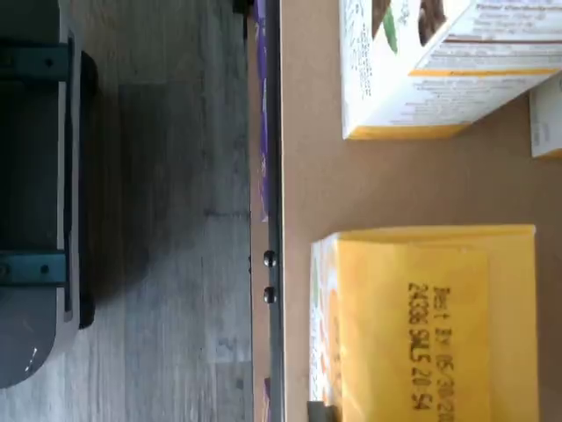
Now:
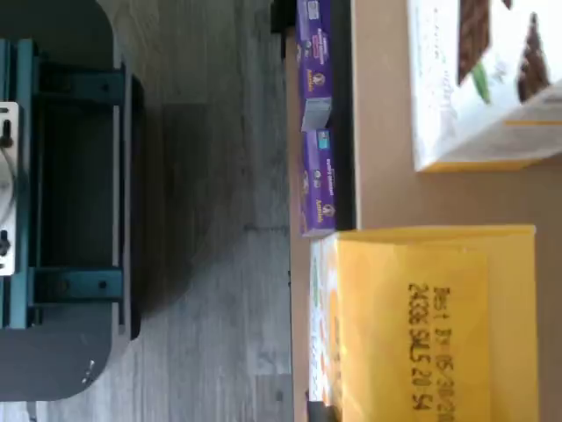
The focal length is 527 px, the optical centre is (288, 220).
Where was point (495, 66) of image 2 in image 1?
[401, 9]
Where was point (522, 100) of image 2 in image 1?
[423, 42]
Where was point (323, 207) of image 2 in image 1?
hidden
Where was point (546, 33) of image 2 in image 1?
out of view
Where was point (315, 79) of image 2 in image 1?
hidden
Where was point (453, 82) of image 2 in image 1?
[369, 35]
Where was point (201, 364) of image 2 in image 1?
[159, 352]
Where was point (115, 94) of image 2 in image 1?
[59, 69]
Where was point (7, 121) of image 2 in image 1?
out of view
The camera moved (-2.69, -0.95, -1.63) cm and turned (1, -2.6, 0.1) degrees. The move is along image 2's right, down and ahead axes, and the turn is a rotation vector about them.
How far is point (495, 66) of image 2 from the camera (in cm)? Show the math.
Same point in image 1: (401, 9)
Lens distortion: small
Without the rotation = (401, 9) rotated by (-1, 2.6, -0.1) degrees = (425, 17)
Disparity in x = 425 - 495 = -70 px
Pixels from centre = 425 - 288 = 137 px
Depth = (focal length * move right - pixels from centre * move ahead) / disparity = (527 * (-2.69) - 137 * (-1.63)) / (-70) = (-1417.63 - (-223.31)) / (-70) = -1194.32 / (-70) = 17.1 cm
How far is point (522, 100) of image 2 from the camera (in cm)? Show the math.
Same point in image 1: (423, 42)
Lens distortion: small
Without the rotation = (423, 42) rotated by (-1, 2.6, -0.1) degrees = (448, 50)
Disparity in x = 448 - 522 = -74 px
Pixels from centre = 448 - 288 = 160 px
Depth = (focal length * move right - pixels from centre * move ahead) / disparity = (527 * (-2.69) - 160 * (-1.63)) / (-74) = (-1417.63 - (-260.8)) / (-74) = -1156.83 / (-74) = 15.6 cm
